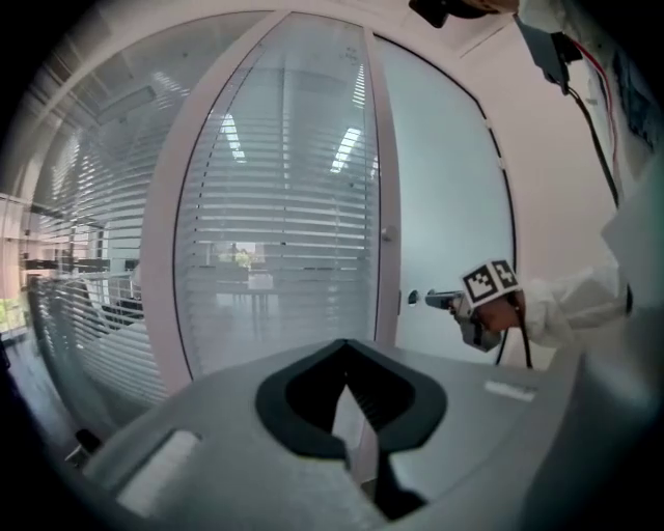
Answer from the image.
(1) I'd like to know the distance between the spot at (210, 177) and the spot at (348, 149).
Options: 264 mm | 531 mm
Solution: 264 mm
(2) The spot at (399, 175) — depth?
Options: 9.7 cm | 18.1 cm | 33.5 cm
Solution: 33.5 cm
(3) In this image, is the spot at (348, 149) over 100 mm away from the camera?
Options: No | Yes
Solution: Yes
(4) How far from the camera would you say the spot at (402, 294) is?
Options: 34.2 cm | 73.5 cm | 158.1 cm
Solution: 34.2 cm
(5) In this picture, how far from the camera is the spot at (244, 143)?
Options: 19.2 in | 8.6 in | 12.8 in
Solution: 8.6 in
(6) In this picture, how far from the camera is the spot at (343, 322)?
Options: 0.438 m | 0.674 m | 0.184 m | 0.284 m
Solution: 0.284 m
